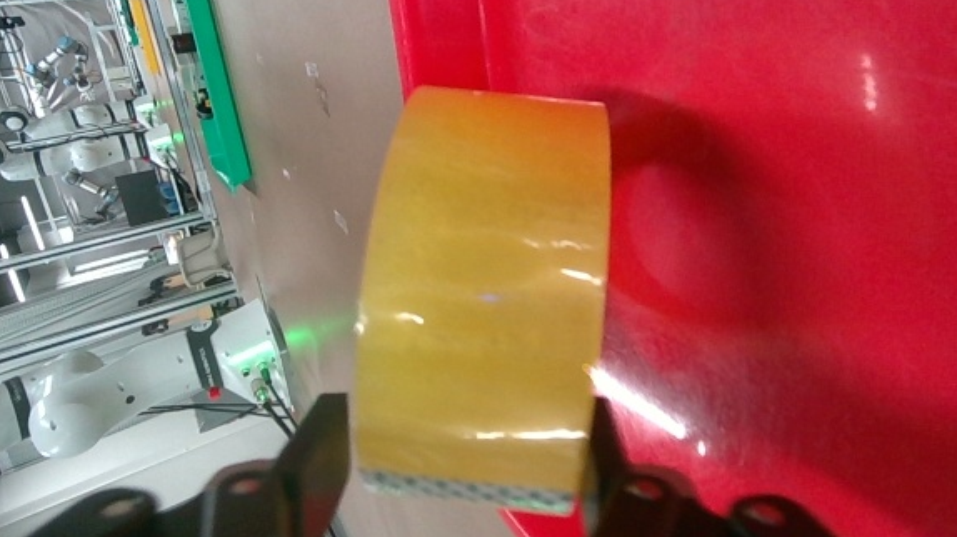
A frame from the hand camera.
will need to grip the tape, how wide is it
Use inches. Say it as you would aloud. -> two inches
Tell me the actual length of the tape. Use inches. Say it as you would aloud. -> three inches
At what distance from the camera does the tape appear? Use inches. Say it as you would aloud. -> five inches
